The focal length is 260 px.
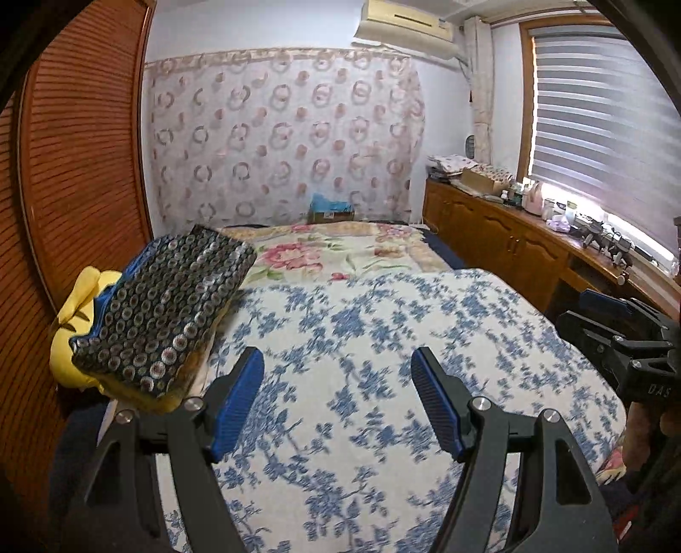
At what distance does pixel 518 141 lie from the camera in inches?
56.50

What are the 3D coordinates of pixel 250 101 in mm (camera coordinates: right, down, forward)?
(-658, -1365, 1545)

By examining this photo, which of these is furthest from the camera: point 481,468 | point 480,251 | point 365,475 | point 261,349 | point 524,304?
point 480,251

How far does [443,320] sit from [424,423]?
0.19 meters

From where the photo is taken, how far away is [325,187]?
204.1 centimetres

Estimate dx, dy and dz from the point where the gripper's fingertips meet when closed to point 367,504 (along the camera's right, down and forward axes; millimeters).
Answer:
(24, 149, 25)

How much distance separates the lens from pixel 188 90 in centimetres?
134.2

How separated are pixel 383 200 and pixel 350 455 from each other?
2184 millimetres

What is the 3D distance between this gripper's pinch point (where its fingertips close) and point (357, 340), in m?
0.21

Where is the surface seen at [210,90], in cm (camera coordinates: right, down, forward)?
(-96.5, -145.2, 140.4)

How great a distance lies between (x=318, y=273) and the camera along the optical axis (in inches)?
40.60

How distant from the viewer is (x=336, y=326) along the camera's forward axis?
1.168 ft

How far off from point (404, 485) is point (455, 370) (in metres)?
0.16

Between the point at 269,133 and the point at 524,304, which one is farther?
the point at 269,133

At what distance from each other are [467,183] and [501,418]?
6.692 ft

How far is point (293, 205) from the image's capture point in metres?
2.05

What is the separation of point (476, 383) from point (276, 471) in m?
0.24

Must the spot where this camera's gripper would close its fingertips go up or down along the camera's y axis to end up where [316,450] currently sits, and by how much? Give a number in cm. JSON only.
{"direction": "down", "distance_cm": 11.9}

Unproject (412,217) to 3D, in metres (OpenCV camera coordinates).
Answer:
(0.697, -0.607, 2.338)

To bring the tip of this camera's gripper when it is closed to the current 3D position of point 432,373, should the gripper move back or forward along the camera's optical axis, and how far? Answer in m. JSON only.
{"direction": "back", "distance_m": 0.041}

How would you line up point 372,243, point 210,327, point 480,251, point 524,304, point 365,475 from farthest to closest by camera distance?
1. point 480,251
2. point 372,243
3. point 524,304
4. point 210,327
5. point 365,475

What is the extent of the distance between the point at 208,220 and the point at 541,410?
88.76 inches

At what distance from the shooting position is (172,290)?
0.917 ft

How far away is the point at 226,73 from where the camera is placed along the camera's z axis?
136.5cm

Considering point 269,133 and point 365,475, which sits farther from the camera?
point 269,133

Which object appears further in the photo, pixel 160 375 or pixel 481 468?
pixel 160 375

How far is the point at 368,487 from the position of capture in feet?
0.56
